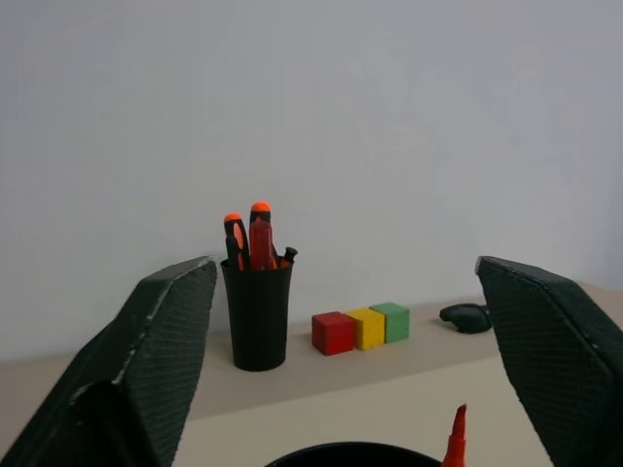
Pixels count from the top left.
Prompt: Pixel column 173, row 207 and pixel column 595, row 136: how much farther off is the second one?
Response: Around 10.9 inches.

Prompt: What depth does the camera see pixel column 397, row 310 at?
Response: Around 20.4 inches.

Prompt: depth of pixel column 249, row 191
Response: Around 20.6 inches.

Prompt: Which is the far one, pixel column 332, row 365 or pixel column 520, row 373?
Response: Pixel column 332, row 365.

Prompt: How far from the camera would you say pixel column 532, row 346 is?
Response: Around 3.0 inches.

Prompt: Estimate the real-world distance between pixel column 332, row 365 and pixel column 520, row 373.
Response: Around 15.0 inches.

